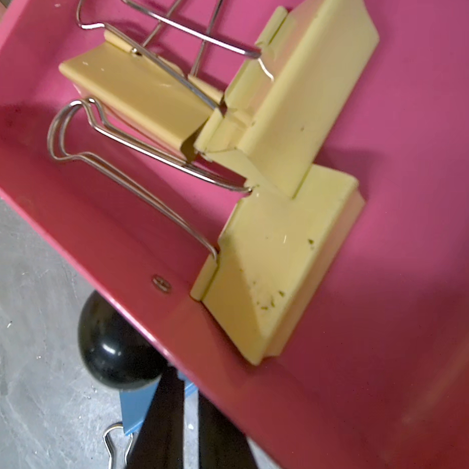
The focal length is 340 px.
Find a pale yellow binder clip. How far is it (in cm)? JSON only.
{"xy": [257, 128], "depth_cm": 8.3}
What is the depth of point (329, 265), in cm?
9.1
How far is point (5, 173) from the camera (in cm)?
10.7
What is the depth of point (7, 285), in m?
0.250
